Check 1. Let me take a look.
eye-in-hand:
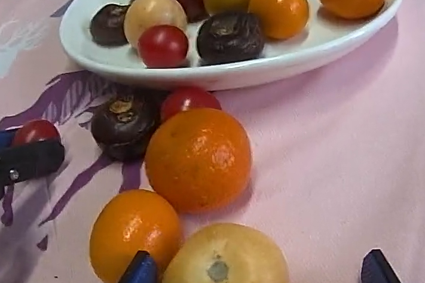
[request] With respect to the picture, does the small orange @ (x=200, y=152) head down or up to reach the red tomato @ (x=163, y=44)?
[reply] up
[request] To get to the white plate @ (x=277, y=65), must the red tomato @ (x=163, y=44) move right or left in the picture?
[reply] right
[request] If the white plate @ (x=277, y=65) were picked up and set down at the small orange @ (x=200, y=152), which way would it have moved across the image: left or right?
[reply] left
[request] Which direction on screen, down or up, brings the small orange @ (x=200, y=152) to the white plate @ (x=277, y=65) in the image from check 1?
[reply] up
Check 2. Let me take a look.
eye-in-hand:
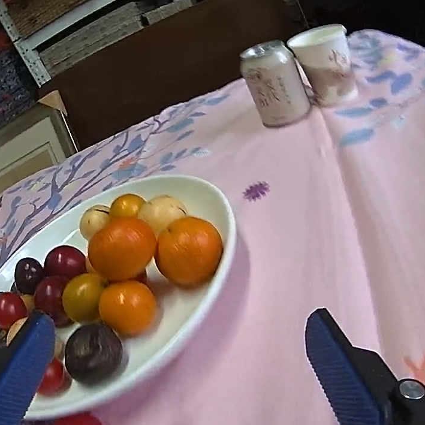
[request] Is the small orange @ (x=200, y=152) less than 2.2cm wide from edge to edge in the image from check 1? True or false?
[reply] false
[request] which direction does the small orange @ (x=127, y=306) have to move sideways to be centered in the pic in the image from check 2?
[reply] right
